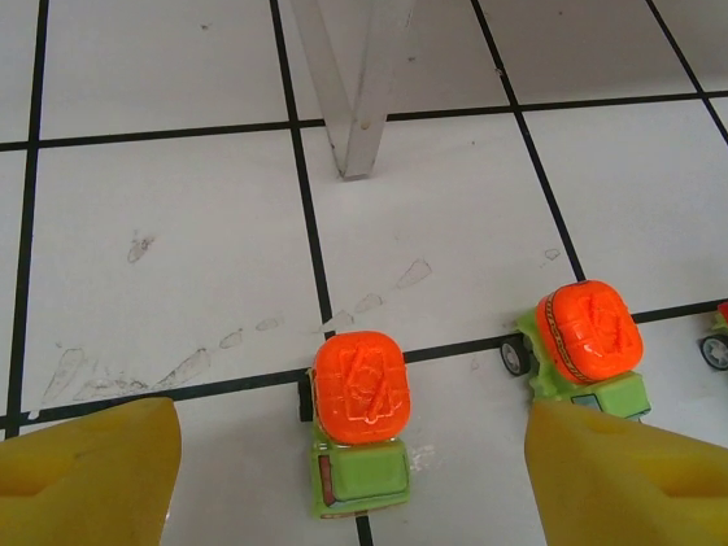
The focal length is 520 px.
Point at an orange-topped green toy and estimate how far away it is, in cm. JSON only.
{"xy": [354, 400], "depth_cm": 13.4}
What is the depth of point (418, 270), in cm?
19.1
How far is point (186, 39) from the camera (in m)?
0.22
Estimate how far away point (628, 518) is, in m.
0.06
